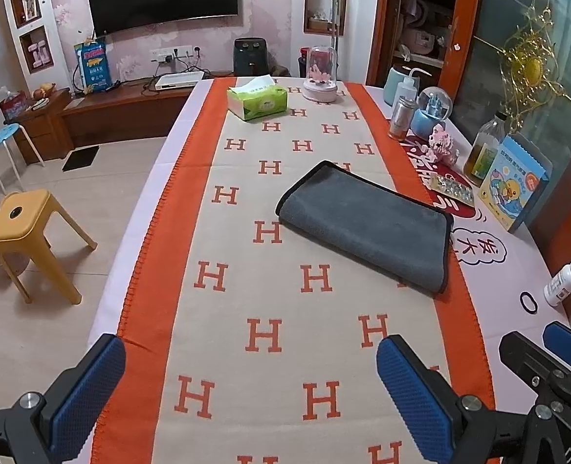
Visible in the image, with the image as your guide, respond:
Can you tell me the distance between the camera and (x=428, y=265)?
0.428 metres

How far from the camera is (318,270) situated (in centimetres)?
43.7

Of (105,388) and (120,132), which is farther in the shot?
(120,132)

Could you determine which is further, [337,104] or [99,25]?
[99,25]

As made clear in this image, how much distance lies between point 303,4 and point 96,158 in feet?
6.064

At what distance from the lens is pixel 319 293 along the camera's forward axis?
0.410m

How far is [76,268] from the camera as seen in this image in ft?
4.037

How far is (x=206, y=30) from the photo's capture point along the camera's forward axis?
178.5 cm

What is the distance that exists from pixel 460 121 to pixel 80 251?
1.805m

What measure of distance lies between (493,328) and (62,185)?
2303 mm

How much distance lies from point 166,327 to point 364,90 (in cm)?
96.8

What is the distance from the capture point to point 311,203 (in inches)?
19.77

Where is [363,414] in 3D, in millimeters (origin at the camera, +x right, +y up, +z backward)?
(100, -212, -300)

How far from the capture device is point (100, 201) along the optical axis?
1545mm

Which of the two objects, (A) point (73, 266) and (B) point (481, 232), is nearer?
(B) point (481, 232)

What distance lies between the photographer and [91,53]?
65.94 inches

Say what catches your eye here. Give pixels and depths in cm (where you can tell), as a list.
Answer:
- yellow stool (29, 233): 82.1 cm
- blue carton (511, 182)
- white bottle (563, 282)
- black hair band (528, 302)
- glass dome ornament (320, 75)
- green tissue box (256, 100): 70.4 cm

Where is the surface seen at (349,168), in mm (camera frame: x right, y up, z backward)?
(137, 133, -615)
